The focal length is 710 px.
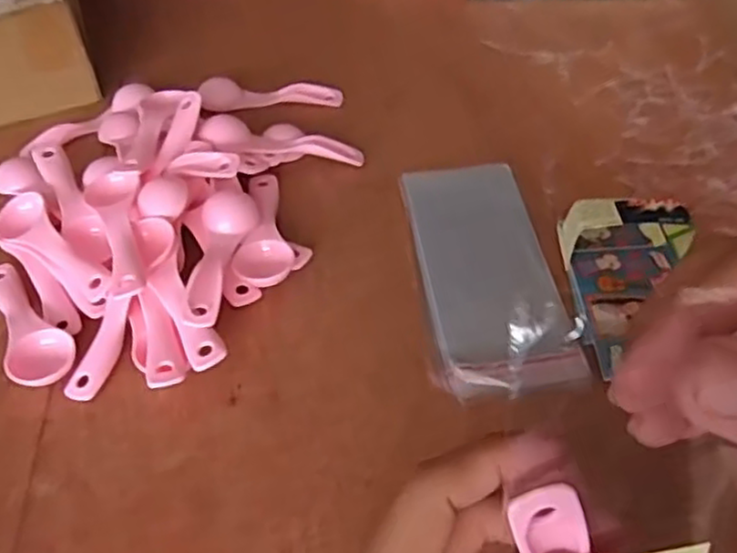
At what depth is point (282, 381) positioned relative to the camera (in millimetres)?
390

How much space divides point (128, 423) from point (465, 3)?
51.1 cm

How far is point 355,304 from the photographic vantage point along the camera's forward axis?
0.425m

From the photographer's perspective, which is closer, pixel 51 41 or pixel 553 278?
pixel 553 278

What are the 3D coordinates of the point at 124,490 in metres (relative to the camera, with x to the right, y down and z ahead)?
(-0.122, 0.107, 0.351)

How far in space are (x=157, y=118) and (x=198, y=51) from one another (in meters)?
0.191

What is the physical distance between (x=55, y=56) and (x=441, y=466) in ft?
1.669

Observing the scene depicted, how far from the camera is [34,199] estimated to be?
0.469 meters

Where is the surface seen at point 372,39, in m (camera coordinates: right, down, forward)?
(0.003, -0.211, 0.652)

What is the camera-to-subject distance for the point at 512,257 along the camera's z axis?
0.442m

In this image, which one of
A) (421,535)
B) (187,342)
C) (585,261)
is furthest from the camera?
(585,261)

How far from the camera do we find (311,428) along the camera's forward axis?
36.6 centimetres

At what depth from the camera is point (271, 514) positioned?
33.4 centimetres

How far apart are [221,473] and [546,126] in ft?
1.149

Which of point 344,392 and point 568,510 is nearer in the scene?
point 568,510

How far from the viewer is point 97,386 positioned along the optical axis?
0.391 metres

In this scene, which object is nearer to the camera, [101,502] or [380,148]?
[101,502]

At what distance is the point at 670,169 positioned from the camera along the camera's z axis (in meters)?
0.497

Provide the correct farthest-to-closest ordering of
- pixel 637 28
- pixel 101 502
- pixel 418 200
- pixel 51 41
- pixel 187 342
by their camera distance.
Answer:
pixel 637 28 → pixel 51 41 → pixel 418 200 → pixel 187 342 → pixel 101 502

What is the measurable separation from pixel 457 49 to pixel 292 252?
29.0 centimetres

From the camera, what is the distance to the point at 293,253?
1.435 ft

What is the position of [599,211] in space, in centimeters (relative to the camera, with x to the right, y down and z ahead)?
(13.4, -3.7, 41.7)

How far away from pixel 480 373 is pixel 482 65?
1.068 ft
